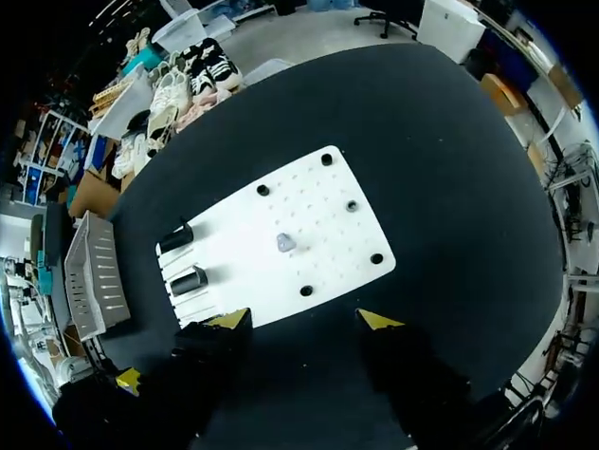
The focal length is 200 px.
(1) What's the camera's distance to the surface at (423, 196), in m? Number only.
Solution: 0.203
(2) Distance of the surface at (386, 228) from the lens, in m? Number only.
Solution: 0.206
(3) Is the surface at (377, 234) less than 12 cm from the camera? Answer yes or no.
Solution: No
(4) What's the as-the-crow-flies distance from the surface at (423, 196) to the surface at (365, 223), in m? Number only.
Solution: 0.083
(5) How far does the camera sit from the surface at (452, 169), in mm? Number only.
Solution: 199
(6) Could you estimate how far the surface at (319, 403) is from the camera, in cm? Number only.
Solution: 18.7
